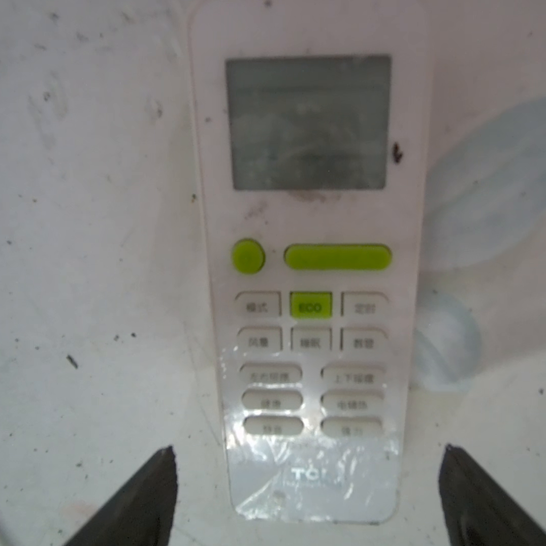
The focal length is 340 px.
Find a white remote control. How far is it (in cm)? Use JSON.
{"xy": [310, 65], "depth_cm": 7.8}
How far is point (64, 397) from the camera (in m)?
0.124
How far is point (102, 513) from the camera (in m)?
0.070
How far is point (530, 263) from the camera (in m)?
0.102
